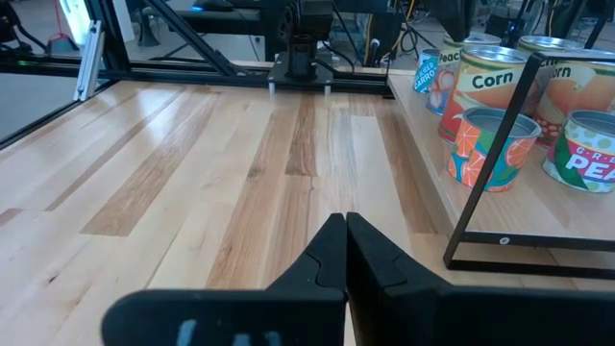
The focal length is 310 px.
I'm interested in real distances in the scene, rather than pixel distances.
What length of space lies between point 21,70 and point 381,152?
0.741 meters

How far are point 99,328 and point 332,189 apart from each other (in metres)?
0.248

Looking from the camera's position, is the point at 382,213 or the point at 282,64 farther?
the point at 282,64

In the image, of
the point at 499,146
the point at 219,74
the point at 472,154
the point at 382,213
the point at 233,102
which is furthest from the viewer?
the point at 219,74

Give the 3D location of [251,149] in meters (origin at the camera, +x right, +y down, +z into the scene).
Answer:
(-0.082, -0.035, 0.434)

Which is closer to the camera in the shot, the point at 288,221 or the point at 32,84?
the point at 288,221

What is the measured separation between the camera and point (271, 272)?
26.9 centimetres

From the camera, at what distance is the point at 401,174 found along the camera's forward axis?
40.0 centimetres

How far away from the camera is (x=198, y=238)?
297 millimetres

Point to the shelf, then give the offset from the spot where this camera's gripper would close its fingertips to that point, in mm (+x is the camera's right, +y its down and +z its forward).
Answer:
[500,226], offset (151, 25, 154)

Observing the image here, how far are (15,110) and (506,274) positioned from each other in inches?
28.07

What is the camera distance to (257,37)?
1.030 metres

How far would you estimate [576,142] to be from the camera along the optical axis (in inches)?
11.88

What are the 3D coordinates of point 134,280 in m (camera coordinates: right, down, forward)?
(-0.147, 0.088, 0.258)

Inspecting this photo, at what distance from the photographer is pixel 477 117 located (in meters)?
0.308

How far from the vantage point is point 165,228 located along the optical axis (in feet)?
1.006

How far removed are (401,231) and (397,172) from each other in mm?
107

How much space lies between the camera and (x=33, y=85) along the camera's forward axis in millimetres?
591
